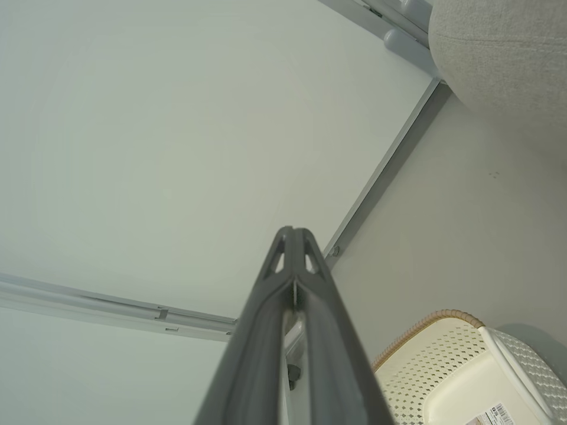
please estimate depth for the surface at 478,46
approximately 0.253 meters
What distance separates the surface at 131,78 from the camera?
approximately 0.602 meters
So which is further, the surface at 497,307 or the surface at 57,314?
the surface at 57,314
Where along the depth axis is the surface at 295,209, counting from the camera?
approximately 0.826 meters
